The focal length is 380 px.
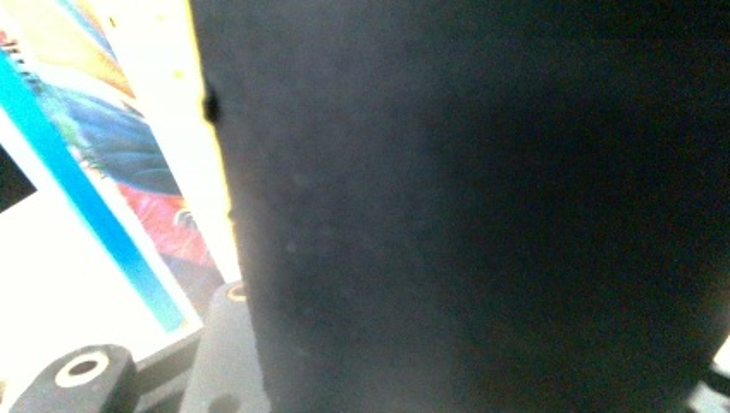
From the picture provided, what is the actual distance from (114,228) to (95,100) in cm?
5.9

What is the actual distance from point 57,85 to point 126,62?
2.4 centimetres

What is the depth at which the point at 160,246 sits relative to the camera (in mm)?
180

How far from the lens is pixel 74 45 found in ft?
0.434

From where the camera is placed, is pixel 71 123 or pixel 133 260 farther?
pixel 133 260

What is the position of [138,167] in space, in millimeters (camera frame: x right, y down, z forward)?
(-97, -16, 160)

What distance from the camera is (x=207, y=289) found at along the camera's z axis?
0.665 ft

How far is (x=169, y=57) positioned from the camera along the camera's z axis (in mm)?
138

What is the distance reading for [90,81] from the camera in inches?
5.46

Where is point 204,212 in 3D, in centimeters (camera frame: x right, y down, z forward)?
(-7.7, 0.3, 18.0)

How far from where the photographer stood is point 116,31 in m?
0.135

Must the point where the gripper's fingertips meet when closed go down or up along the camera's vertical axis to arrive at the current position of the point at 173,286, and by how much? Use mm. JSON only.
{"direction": "down", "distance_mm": 35}

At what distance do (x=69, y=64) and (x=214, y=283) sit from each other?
11.9cm

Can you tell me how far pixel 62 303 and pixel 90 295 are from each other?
0.070ft

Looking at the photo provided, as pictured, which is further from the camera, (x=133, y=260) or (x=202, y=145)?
(x=133, y=260)

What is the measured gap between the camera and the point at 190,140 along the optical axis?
15.7 centimetres

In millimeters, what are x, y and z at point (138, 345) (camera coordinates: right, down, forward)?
(-165, 102, 272)

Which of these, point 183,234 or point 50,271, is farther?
point 50,271

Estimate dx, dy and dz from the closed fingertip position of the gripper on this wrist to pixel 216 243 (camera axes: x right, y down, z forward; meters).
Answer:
(-0.084, 0.013, 0.078)

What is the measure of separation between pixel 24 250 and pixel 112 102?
0.338 metres

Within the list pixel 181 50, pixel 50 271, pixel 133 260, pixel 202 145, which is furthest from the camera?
pixel 50 271

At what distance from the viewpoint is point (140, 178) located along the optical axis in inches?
6.38

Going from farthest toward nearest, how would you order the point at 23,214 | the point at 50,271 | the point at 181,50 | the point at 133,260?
1. the point at 23,214
2. the point at 50,271
3. the point at 133,260
4. the point at 181,50

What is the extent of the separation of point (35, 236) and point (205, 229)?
331mm

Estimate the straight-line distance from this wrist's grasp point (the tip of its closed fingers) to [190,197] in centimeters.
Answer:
11.1

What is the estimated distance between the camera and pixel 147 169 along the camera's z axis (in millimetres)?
162
